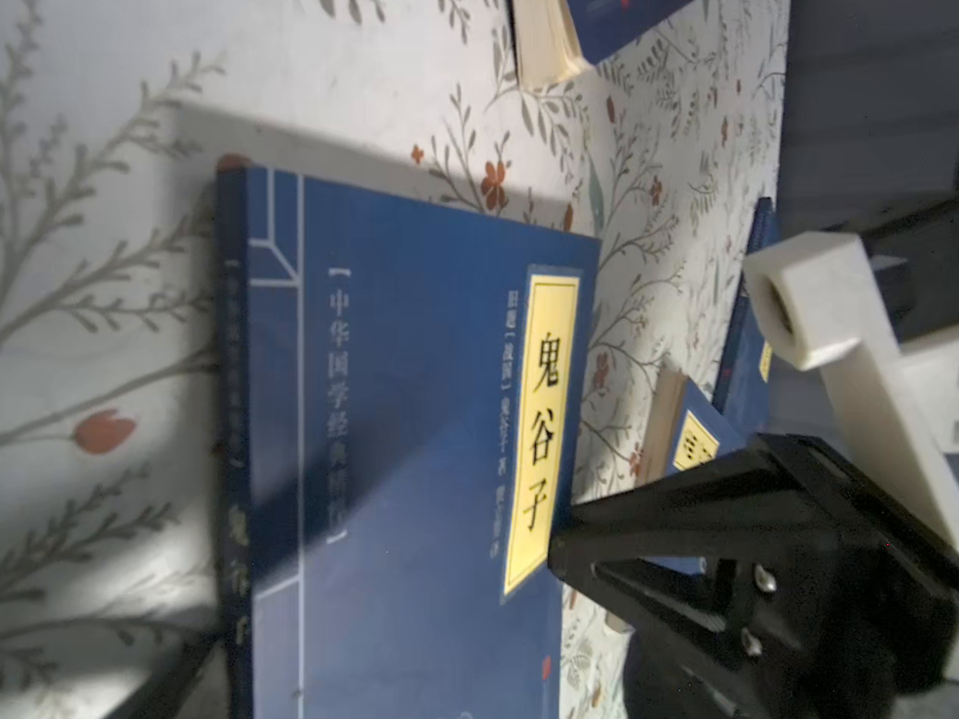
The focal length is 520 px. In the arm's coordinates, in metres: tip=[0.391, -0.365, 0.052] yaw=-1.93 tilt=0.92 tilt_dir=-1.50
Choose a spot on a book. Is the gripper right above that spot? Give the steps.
Book: at (405, 425)
Going straight down, the gripper lands at: (361, 620)
Error right in the image ~ 0.012 m
Error up in the image ~ 0.037 m
Image right, in the arm's axes = (cos(yaw), sin(yaw)) = (cos(-1.93), sin(-1.93)) = (-0.352, -0.936)
Image up, in the arm's axes = (-sin(yaw), cos(yaw)) = (0.936, -0.352)
Move = error right * image right + error up * image up = 0.012 * (-0.352, -0.936) + 0.037 * (0.936, -0.352) = (0.030, -0.024) m
Target = tip + move = (0.391, -0.365) + (0.030, -0.024) = (0.421, -0.389) m
Distance to move = sqrt(0.030**2 + (-0.024)**2) = 0.038 m
Lined up (within 0.02 m)? 0.038 >= 0.02, so no
